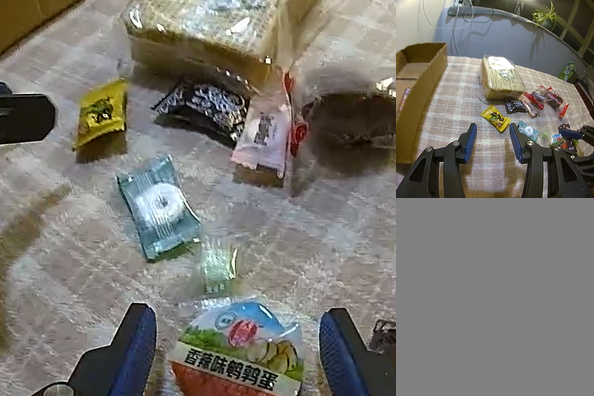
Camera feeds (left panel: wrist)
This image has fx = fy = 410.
- Report the depth value at the round orange-and-green egg snack pack at pixel (239, 385).
- From the lens, the round orange-and-green egg snack pack at pixel (239, 385) is about 11.0 centimetres away.
- Distance of the black packet at pixel (204, 106) from the lens?
- The black packet at pixel (204, 106) lies at roughly 18.6 centimetres from the camera.
- Test: the teal mint at pixel (157, 206) width greater than 4 centimetres? (Y/N)
- N.
- Tell me how far it is between the round orange-and-green egg snack pack at pixel (239, 385) and the black packet at pixel (204, 106).
- The round orange-and-green egg snack pack at pixel (239, 385) and the black packet at pixel (204, 106) sit about 12.4 centimetres from each other.
